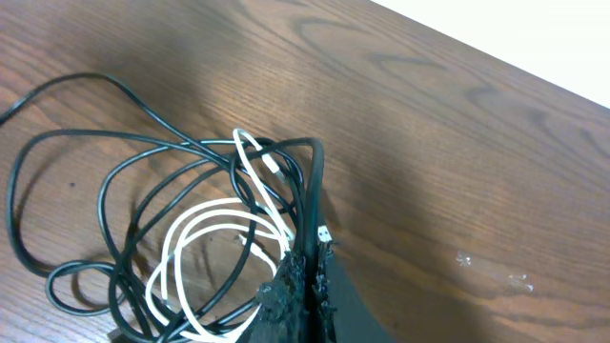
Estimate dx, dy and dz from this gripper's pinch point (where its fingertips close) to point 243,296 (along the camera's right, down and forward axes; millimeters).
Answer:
(-48, 69, 157)

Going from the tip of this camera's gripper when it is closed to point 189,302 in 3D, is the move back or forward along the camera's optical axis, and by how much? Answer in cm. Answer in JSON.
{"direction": "forward", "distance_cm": 14.8}

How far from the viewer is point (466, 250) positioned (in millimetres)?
310

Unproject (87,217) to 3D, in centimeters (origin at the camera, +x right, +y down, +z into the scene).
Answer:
(-17.7, 3.9, 25.2)

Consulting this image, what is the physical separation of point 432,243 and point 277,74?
242mm

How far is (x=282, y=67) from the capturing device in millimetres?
353

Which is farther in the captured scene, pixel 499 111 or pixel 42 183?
pixel 499 111

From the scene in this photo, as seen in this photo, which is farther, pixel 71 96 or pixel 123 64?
pixel 123 64

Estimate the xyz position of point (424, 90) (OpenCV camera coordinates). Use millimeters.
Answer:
(153, -100, 385)

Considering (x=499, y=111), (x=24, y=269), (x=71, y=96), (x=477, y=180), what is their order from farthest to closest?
1. (x=499, y=111)
2. (x=477, y=180)
3. (x=71, y=96)
4. (x=24, y=269)

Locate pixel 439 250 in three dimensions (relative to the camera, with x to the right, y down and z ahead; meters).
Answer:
(0.136, 0.079, 0.304)

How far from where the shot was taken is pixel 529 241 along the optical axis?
329mm

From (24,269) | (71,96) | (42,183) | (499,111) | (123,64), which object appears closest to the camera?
(24,269)

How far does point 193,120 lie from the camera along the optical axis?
30.5 centimetres

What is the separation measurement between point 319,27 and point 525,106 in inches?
11.62

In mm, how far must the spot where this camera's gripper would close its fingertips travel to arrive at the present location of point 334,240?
195

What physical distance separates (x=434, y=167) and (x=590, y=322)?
0.698ft

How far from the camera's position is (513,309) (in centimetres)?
29.5

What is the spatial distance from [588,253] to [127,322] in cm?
46.1

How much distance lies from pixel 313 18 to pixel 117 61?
23.3 cm

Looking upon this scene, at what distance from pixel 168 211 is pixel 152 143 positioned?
0.214 feet

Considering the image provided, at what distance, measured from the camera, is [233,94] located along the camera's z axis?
326 mm

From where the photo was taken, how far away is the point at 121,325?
0.21 m

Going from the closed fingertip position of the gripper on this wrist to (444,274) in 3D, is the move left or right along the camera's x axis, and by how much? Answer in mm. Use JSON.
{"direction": "right", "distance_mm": 137}

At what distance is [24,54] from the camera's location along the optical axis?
0.30 m

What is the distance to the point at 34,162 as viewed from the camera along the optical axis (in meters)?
0.26
